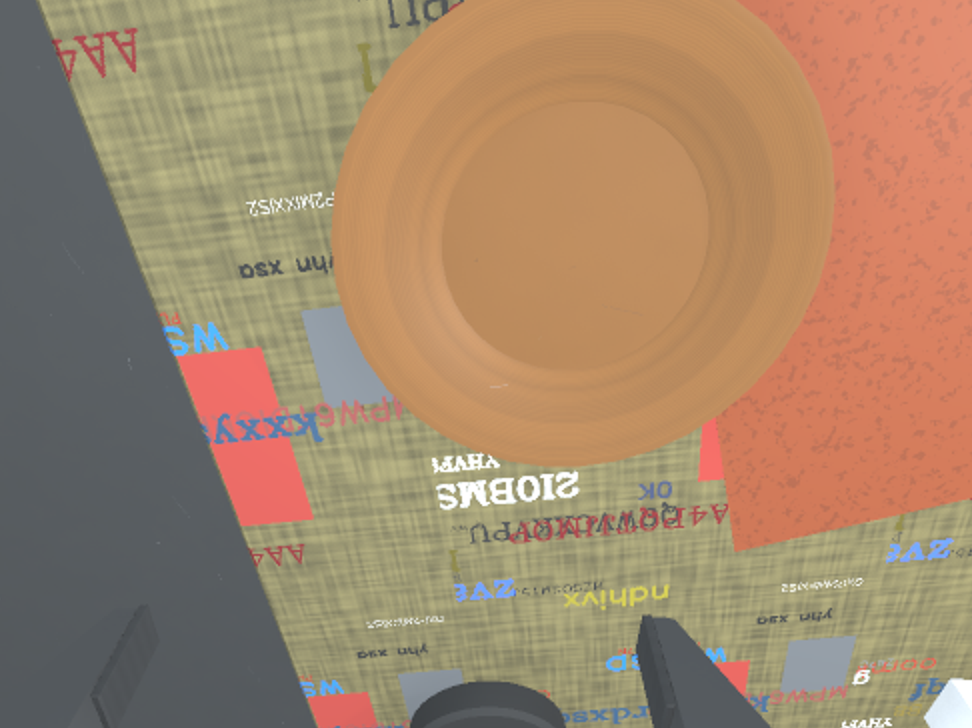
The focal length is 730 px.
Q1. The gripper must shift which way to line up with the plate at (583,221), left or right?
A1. right

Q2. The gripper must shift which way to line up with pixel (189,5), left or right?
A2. left

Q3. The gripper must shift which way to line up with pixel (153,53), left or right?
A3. left

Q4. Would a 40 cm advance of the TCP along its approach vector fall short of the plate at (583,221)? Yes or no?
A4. no

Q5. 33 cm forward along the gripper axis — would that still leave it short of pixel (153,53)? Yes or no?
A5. no

